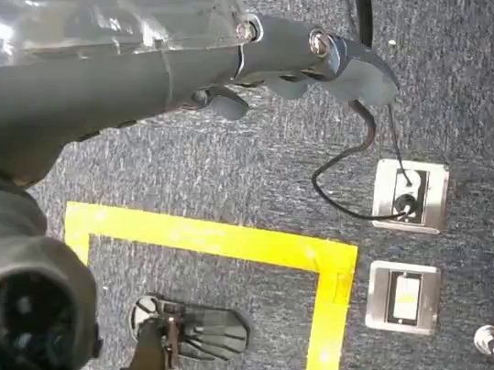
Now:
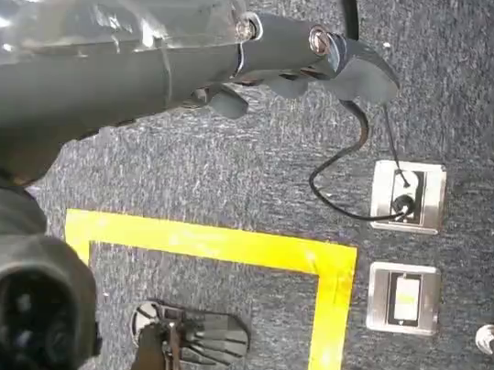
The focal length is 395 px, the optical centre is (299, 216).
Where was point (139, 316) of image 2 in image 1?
[138, 310]
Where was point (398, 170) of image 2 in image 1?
[400, 169]
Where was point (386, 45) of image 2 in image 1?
[391, 42]
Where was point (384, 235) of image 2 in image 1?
[385, 234]
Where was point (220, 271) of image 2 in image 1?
[220, 267]
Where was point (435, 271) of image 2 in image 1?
[436, 271]
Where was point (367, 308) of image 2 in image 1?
[366, 306]
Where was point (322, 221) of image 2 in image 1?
[323, 218]
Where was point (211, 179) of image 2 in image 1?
[212, 174]
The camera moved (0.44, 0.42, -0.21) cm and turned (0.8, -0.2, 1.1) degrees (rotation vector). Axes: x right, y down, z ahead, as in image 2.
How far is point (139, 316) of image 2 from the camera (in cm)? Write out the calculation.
Same point in image 1: (138, 310)
Lens distortion: small
Corrected for the turn = (138, 310) rotated by (-0.8, 0.2, -1.1) degrees = (141, 319)
Shift in y = 319 − 316 = 3 px, too small to triangulate
Depth by eye ≈ 74.7 cm
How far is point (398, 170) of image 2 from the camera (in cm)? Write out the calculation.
Same point in image 1: (400, 169)
Lens distortion: small
Corrected for the turn = (400, 169) rotated by (-0.8, 0.2, -1.1) degrees = (400, 173)
Shift in y = 173 − 170 = 3 px, too small to triangulate
Depth by eye ≈ 65.8 cm
